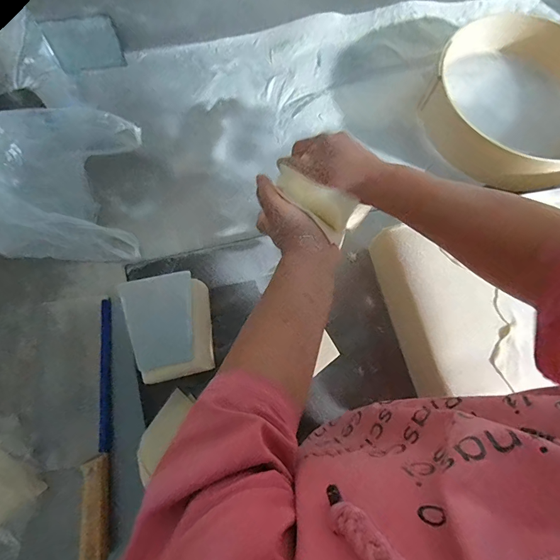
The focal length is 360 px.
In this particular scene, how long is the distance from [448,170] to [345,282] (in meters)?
0.264

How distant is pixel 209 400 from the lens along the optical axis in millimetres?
269

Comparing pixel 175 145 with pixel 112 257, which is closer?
pixel 112 257

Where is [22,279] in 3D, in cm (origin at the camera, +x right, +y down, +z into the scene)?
(-36.4, -0.1, 50.9)

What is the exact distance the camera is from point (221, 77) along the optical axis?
0.614 m

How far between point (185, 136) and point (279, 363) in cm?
43.9

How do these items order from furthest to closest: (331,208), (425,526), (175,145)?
1. (175,145)
2. (331,208)
3. (425,526)

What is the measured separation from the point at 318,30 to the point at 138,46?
307mm

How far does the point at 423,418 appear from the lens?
26.9 centimetres

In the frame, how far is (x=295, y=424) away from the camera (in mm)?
284

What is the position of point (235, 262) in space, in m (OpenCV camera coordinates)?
(-0.065, -0.026, 0.523)

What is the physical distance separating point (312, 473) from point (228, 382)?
0.290 ft

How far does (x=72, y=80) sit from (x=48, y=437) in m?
0.540

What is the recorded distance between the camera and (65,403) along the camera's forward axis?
1.545 ft

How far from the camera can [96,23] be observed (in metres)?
0.552

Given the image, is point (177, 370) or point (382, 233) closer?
point (177, 370)

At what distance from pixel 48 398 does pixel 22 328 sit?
10.4 cm

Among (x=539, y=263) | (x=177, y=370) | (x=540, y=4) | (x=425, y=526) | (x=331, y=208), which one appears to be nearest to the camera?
(x=425, y=526)

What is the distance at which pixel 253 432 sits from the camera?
243mm

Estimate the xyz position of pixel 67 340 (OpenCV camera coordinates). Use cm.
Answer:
(-29.1, 8.2, 49.2)

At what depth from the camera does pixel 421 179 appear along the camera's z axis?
34.1 centimetres

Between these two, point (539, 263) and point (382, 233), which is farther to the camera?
point (382, 233)

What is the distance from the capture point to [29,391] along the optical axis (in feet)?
1.537
